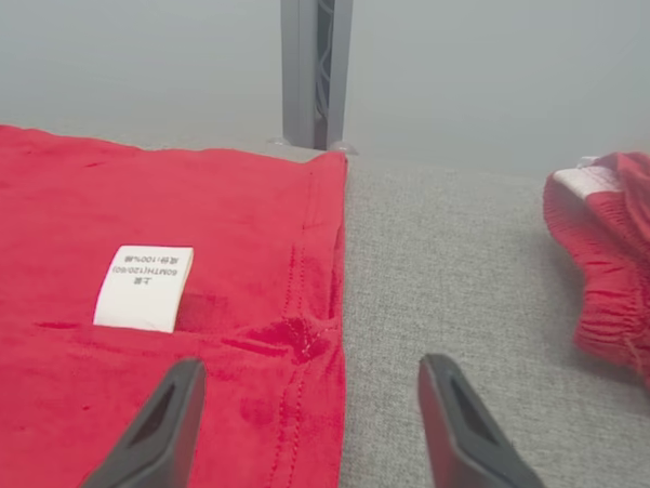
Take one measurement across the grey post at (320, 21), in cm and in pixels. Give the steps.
Physical span: about 7.1 cm
Endpoints: (281, 21), (352, 21)
Span in pixels = 352 - 281 = 71 px
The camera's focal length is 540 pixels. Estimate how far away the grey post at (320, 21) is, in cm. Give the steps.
Depth = focal length * physical span / span in pixels = 540 * 7.1 / 71 = 54.0 cm
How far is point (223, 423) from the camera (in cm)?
14.7
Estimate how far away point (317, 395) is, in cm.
15.5
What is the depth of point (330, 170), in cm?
27.5
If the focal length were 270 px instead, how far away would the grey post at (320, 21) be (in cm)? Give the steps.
Depth = focal length * physical span / span in pixels = 270 * 7.1 / 71 = 27.0 cm
